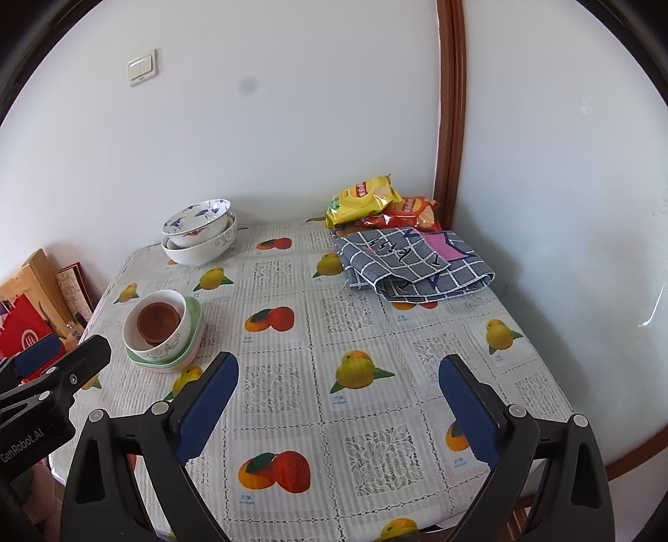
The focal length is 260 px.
In terms of depth, which comes first from the camera: the spot at pixel 470,147 or the spot at pixel 514,192?
A: the spot at pixel 470,147
B: the spot at pixel 514,192
B: the spot at pixel 514,192
Tell me which of the spot at pixel 222,136 and the spot at pixel 230,361 is more distant from the lens.
A: the spot at pixel 222,136
B: the spot at pixel 230,361
A: the spot at pixel 222,136
is the spot at pixel 272,179 further away than 100 centimeters from cam
A: Yes
B: No
B: No
Depth reading at the spot at pixel 309,127?
A: 250.3 centimeters
B: 151.6 centimeters
C: 91.8 centimeters
D: 55.6 centimeters
D: 55.6 centimeters
What's the z-distance of the spot at pixel 188,98 from the camera?
A: 27.6 centimeters
B: 42.1 centimeters
B: 42.1 centimeters
Say how far the spot at pixel 230,361 is from the spot at pixel 309,127.
A: 62.3 centimeters
B: 35.4 centimeters
A: 62.3 centimeters
